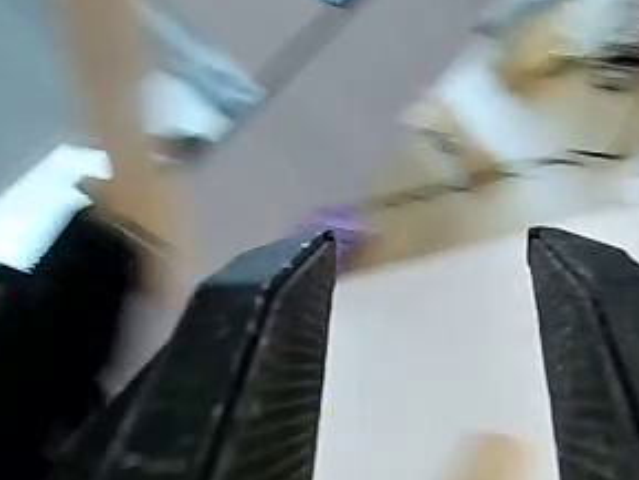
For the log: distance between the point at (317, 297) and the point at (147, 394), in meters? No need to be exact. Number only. 0.03
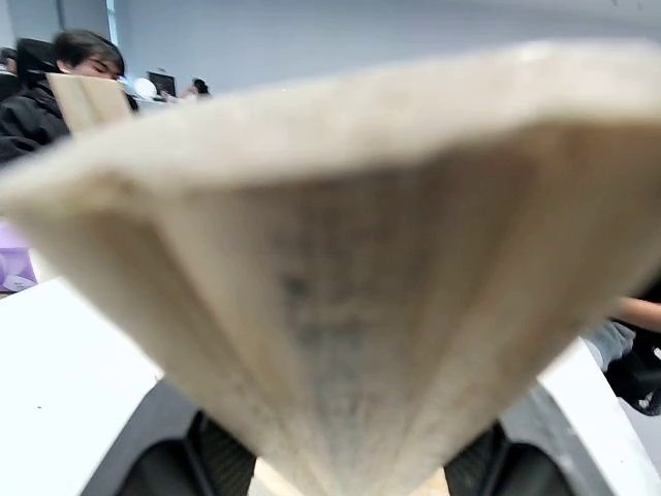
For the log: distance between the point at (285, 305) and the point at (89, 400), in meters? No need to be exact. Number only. 0.31
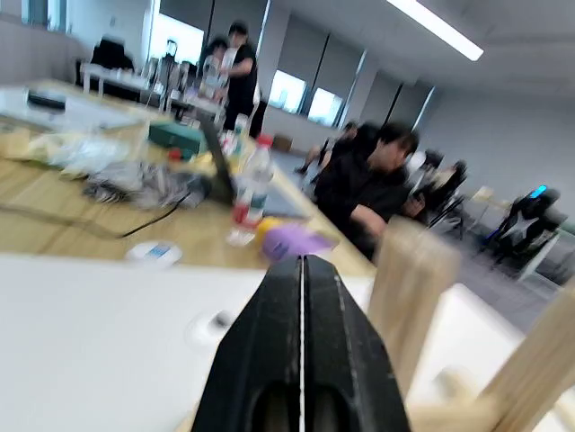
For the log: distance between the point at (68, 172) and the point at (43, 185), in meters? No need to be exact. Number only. 0.07
